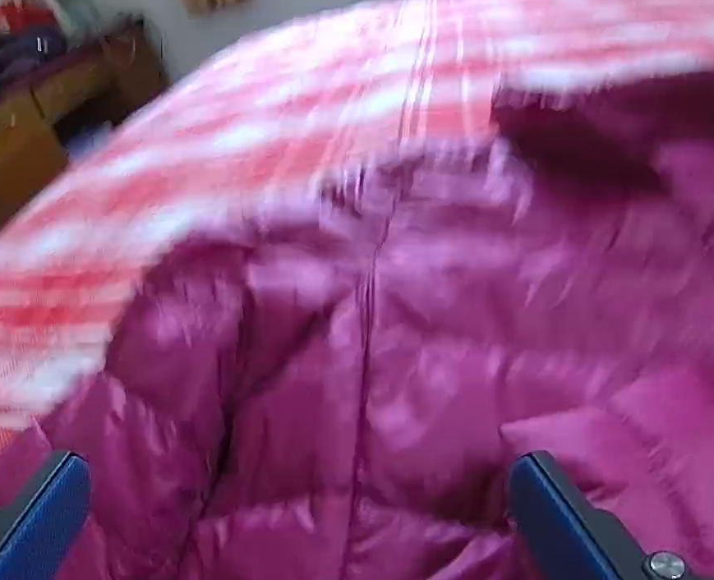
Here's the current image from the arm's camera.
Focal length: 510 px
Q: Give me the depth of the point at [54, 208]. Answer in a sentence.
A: The point at [54, 208] sits 0.555 meters from the camera.
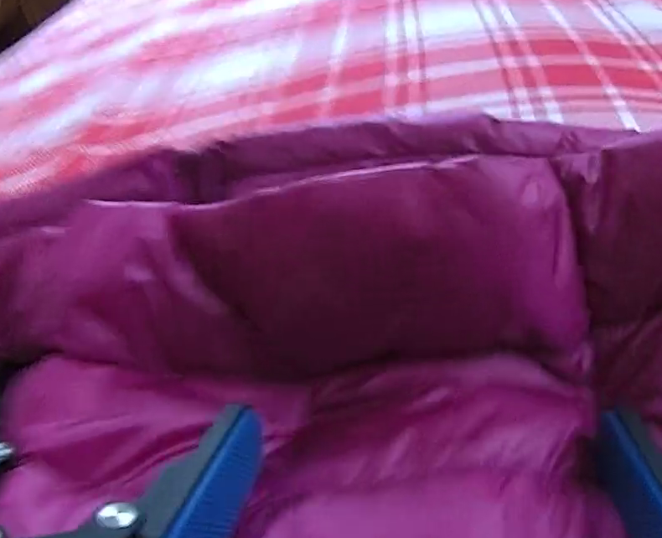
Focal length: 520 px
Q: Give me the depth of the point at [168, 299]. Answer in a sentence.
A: The point at [168, 299] sits 0.133 meters from the camera.
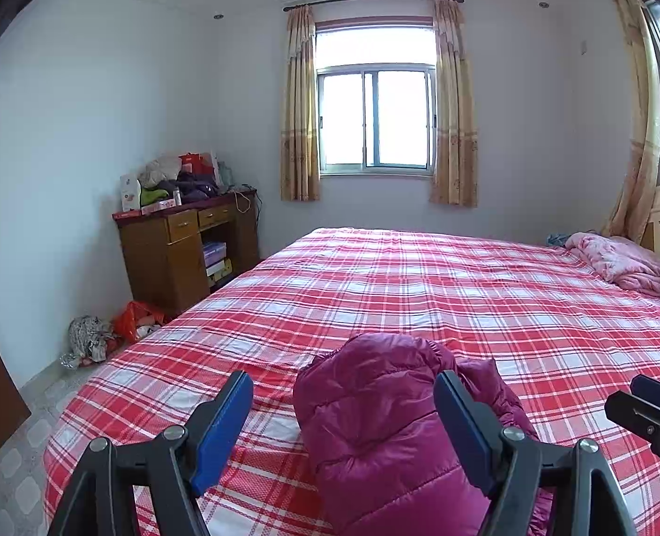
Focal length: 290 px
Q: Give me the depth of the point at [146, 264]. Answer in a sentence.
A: The point at [146, 264] sits 1.602 meters from the camera.
